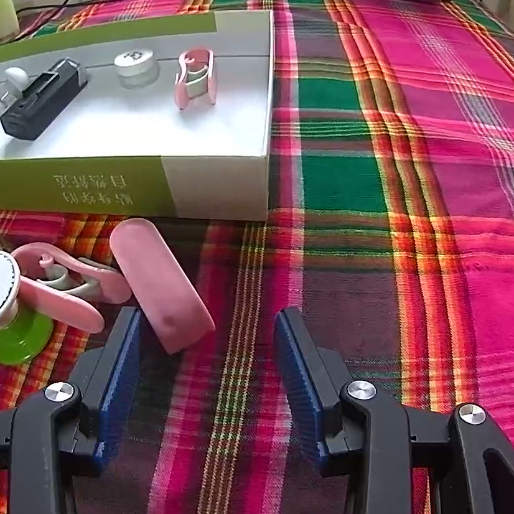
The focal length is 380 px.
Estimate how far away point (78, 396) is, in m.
0.075
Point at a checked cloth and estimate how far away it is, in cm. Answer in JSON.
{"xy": [458, 241], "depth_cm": 13.7}
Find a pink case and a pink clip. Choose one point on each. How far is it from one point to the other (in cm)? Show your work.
Pink case: at (162, 294), depth: about 11.9 cm
Pink clip: at (66, 287), depth: about 13.4 cm
Gap in the image plane: about 3.8 cm
Depth gap = 13.4 - 11.9 = 1.5 cm
Total distance = sqrt(gap in the image plane^2 + depth gap^2) = sqrt(3.8^2 + 1.5^2) = 4.1 cm
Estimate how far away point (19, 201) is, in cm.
17.3
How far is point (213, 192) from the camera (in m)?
0.147
